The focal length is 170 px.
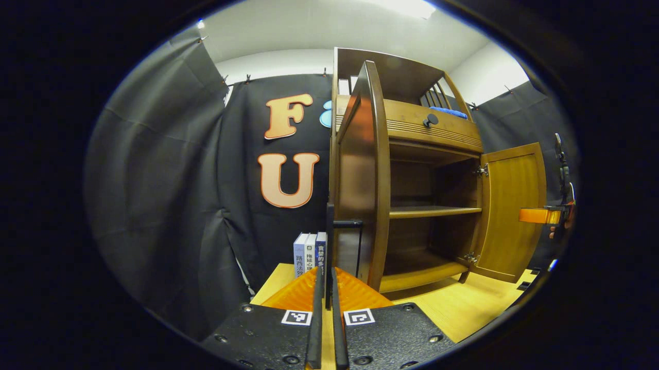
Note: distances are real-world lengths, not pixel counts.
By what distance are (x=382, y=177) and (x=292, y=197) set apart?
733mm

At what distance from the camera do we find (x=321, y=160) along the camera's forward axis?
0.817 meters

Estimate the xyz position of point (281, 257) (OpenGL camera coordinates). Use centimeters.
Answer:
(-27.6, -46.6, -86.9)

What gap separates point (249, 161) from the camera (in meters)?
0.827

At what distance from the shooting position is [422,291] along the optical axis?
457mm

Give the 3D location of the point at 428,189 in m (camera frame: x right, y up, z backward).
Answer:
(0.527, -0.008, -0.750)

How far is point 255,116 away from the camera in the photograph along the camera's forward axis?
0.819m

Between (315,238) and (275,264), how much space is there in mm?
525

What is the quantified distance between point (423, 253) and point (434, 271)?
0.751 feet

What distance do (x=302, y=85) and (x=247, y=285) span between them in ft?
4.997

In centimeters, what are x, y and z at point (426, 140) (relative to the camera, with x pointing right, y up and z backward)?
(28.6, 15.9, -40.1)

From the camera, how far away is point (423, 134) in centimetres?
40.3

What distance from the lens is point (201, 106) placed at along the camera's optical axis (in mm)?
574

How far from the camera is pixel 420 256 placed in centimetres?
67.5

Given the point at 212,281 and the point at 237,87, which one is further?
the point at 237,87

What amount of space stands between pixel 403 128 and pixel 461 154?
9.99 inches

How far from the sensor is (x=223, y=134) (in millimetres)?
765

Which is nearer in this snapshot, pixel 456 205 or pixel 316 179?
pixel 456 205

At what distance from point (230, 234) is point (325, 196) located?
588mm

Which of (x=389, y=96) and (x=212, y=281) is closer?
(x=212, y=281)

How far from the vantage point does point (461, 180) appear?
0.535 meters
